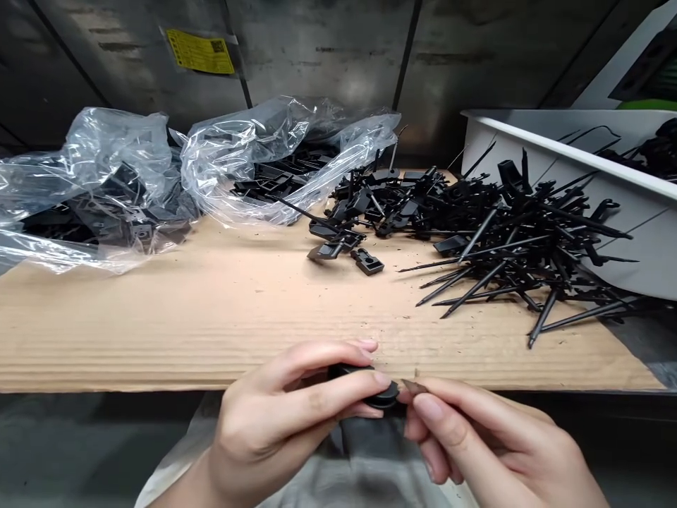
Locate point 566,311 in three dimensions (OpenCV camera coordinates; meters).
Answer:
(0.202, 0.068, 0.205)

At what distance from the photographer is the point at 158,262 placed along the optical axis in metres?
0.230

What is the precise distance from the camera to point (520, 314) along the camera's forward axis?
0.661ft

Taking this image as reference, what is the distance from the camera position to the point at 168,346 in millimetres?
168

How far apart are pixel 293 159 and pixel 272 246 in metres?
0.228

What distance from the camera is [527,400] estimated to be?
0.590ft

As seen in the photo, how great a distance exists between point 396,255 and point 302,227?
4.93 inches

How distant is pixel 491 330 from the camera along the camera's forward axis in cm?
18.9

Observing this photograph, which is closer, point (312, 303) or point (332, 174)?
point (312, 303)

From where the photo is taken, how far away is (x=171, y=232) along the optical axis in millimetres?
239

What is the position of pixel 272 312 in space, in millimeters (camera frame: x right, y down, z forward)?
(-57, 67, 192)

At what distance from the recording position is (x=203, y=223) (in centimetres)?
28.3

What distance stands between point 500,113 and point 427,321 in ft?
1.581

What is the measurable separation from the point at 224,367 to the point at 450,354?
167 mm

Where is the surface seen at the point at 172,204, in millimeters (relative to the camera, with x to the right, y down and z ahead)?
(-178, -71, 236)

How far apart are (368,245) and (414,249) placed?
5.2cm

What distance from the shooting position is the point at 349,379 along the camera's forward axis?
110mm

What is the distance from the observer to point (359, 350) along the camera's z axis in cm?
12.5

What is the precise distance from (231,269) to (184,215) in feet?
0.312
